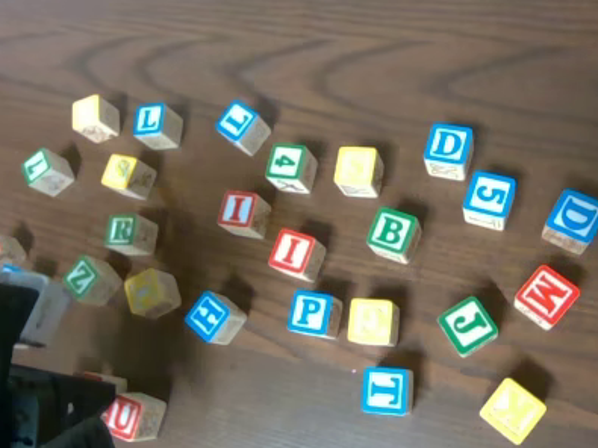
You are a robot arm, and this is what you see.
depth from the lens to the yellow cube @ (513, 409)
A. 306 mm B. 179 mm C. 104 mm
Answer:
A
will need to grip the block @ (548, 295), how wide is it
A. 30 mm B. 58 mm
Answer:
A
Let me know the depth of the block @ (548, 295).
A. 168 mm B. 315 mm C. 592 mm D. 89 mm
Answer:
B
